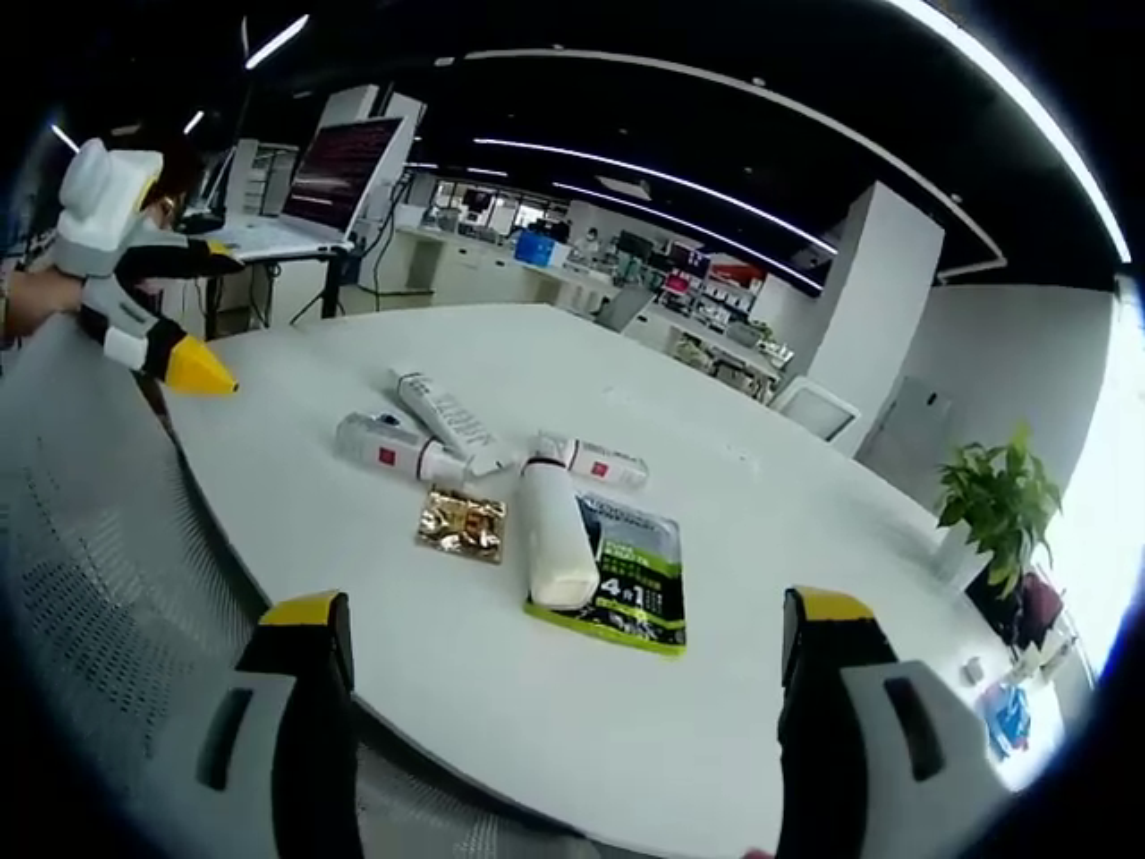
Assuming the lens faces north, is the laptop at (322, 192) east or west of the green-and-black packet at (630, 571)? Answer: west
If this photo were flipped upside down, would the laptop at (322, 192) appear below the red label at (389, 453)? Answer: yes
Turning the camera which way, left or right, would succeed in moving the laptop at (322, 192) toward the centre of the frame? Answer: left
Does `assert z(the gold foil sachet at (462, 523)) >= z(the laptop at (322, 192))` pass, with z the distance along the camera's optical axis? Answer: no
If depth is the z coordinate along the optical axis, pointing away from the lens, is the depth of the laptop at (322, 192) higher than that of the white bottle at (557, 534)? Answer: yes
